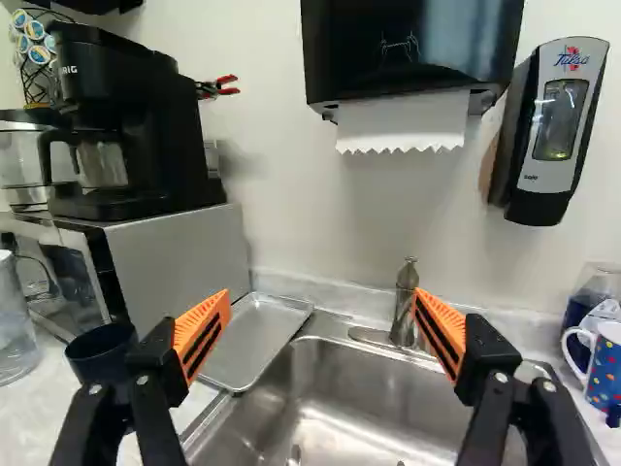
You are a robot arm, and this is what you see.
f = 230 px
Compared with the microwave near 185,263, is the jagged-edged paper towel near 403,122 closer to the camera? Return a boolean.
True

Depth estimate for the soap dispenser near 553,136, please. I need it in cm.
37.5

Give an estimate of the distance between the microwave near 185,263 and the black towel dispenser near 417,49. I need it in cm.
58.4

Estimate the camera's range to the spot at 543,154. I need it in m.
0.387

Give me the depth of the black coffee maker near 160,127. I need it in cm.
47.6

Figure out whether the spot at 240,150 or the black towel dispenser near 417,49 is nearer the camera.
black towel dispenser near 417,49

